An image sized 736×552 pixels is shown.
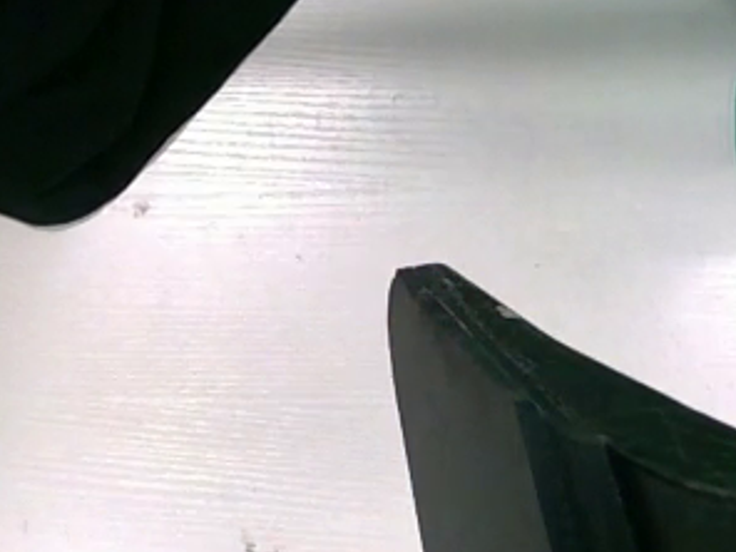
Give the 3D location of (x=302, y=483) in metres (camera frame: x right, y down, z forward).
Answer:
(-0.029, 0.088, 0.428)

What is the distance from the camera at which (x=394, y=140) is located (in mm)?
441

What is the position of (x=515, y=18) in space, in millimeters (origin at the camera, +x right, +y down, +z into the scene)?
(67, -117, 447)

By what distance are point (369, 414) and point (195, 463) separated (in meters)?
0.08

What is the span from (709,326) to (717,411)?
3.5cm

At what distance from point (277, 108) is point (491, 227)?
0.357 feet

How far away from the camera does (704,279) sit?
17.37 inches

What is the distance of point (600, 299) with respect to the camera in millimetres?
439

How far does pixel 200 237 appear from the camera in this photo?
43.4 centimetres

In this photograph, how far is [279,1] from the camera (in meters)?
0.44

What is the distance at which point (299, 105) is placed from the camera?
0.44 m

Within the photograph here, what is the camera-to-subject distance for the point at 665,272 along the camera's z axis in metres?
0.44

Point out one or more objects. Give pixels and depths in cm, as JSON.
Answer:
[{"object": "table", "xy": [227, 304], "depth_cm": 43.2}]

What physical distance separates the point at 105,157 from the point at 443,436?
1.096 ft

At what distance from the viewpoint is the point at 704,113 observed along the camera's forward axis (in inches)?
17.59

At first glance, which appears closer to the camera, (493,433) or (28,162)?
(493,433)

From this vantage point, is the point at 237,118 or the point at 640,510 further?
the point at 237,118

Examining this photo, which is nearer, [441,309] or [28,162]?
[441,309]
